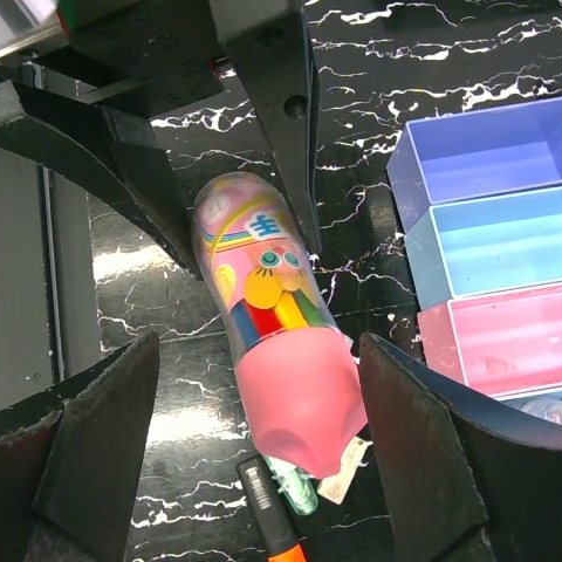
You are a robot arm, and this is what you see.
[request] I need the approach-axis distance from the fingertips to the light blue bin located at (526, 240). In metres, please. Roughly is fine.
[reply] 0.22 m
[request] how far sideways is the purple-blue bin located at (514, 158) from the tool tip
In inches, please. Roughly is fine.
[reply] right by 10 in
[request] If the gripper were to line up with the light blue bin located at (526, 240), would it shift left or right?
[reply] right
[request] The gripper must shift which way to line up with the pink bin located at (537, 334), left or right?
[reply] right
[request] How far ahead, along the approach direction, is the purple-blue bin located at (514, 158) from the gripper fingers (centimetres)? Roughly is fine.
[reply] 29 cm
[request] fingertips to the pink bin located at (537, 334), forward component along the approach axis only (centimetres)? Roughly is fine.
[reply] 14 cm
